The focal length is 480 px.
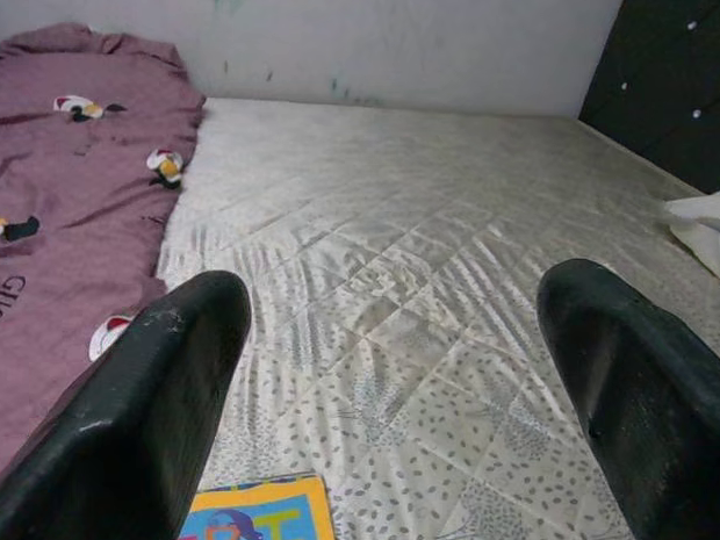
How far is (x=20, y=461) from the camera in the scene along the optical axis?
0.182 feet

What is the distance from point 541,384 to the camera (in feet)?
1.893

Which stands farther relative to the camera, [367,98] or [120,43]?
[367,98]

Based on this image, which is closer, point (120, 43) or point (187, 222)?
point (187, 222)

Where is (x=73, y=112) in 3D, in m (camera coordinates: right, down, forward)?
(-0.600, -0.331, 0.999)

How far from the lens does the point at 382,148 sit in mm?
1160

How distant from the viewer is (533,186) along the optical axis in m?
1.087

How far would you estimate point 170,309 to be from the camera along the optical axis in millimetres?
77

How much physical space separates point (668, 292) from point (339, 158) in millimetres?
695

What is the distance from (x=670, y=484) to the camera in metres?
0.064

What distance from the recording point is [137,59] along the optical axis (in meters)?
1.154

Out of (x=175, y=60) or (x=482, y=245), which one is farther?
(x=175, y=60)

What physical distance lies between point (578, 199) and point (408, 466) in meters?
0.818

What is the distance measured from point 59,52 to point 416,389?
1147mm

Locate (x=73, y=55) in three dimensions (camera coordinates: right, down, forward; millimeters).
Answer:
(-669, -503, 1115)

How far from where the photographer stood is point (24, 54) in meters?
1.093

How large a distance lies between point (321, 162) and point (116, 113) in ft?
1.503

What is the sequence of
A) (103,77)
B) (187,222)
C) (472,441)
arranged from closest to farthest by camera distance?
(472,441), (187,222), (103,77)

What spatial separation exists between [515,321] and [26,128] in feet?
3.174

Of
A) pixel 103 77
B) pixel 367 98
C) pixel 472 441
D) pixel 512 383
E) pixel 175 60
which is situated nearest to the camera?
pixel 472 441

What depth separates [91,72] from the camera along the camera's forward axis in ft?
3.583

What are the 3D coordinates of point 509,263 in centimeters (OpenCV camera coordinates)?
(25.2, -1.2, 79.7)

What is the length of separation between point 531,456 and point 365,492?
0.181 meters
